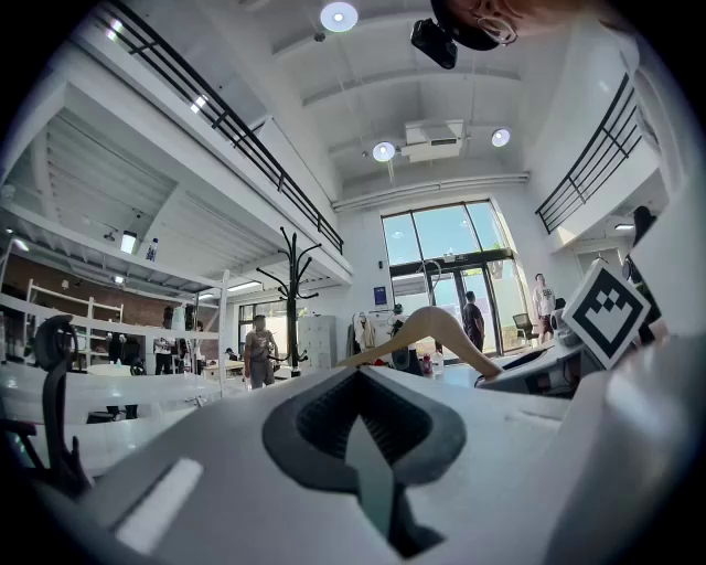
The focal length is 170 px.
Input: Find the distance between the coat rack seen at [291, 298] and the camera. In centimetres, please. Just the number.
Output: 82.9
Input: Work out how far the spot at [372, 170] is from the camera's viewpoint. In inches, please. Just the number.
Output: 172.1
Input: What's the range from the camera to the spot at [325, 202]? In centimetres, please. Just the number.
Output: 416.2
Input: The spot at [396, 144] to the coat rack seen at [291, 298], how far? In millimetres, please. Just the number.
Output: 4604
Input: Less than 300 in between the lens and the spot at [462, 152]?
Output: yep
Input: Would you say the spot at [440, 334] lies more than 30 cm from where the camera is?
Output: nope
